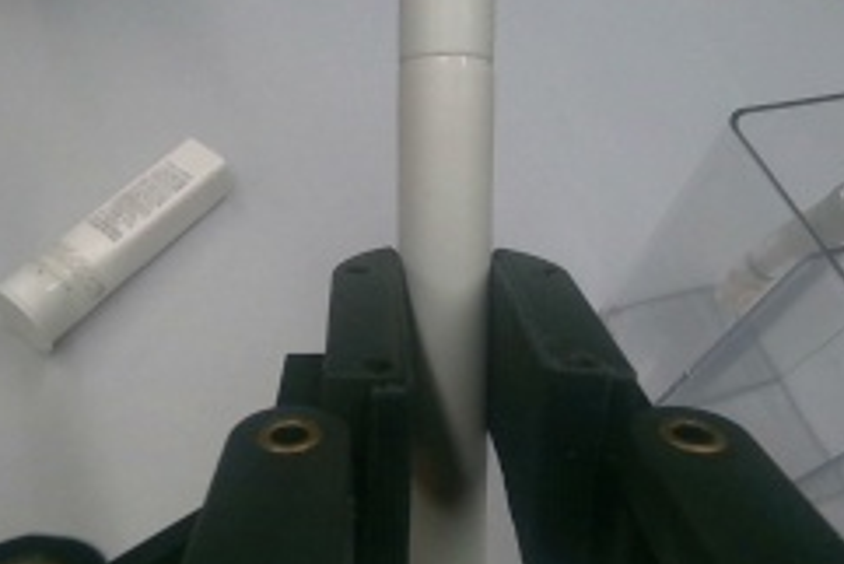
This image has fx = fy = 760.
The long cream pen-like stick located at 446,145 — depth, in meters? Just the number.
0.096
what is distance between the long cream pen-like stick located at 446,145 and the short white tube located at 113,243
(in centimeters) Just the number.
17.8
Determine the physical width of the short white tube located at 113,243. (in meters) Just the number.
0.023
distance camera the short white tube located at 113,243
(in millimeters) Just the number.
248
